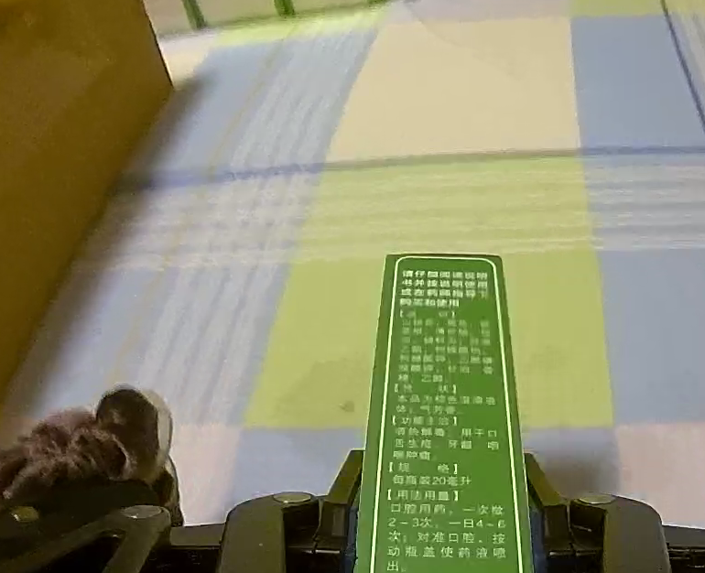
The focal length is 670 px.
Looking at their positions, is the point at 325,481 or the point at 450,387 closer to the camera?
the point at 450,387

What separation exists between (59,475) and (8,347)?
0.195m

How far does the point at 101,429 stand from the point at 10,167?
215 mm

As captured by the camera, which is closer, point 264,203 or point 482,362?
point 482,362

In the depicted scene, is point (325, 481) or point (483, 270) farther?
point (325, 481)

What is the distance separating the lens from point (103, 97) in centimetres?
41.6

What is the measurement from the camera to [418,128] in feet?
1.331

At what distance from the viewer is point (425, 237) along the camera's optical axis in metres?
0.339

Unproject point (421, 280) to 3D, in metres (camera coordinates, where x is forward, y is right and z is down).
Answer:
(0.155, 0.016, -0.001)

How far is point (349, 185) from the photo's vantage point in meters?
0.382

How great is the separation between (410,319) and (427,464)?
0.128 feet

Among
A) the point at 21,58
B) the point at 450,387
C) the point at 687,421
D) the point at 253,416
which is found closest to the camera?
the point at 450,387

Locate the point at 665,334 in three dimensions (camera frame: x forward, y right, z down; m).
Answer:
(0.266, 0.131, 0.020)

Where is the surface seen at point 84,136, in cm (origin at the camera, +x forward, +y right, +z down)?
(39.8, -16.9, -9.3)

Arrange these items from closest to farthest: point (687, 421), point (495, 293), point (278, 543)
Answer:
point (278, 543) → point (495, 293) → point (687, 421)

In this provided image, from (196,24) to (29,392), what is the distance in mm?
386

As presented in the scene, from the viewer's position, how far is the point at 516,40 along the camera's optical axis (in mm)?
460

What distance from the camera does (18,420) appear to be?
0.311 metres

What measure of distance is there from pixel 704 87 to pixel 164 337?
35.3 centimetres

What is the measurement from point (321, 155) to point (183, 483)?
0.218 metres

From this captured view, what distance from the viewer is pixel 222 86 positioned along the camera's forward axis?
1.640 ft

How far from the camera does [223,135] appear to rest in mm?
450

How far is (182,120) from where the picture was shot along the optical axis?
1.569 ft
